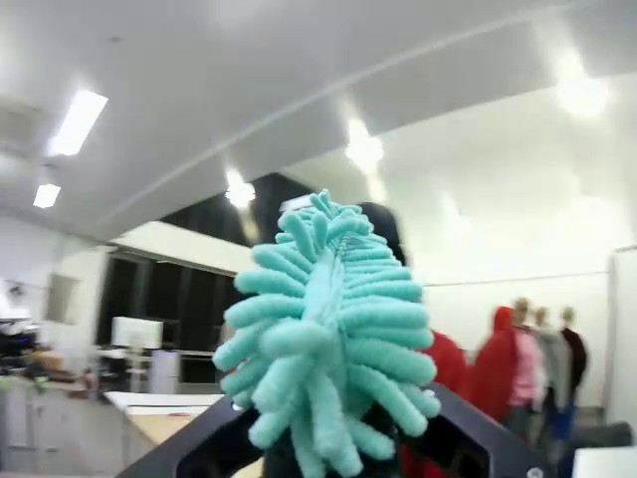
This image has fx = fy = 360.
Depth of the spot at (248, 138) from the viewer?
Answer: About 2.31 m.
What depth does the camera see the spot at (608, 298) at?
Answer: About 3.37 m.
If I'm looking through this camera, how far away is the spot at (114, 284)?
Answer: About 4.47 m.
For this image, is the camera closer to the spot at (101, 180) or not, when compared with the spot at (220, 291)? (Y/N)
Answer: Y.
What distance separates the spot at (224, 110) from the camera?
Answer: About 2.04 m.
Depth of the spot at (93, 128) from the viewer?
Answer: About 2.12 m.
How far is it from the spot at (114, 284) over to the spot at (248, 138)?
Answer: About 3.37 m.
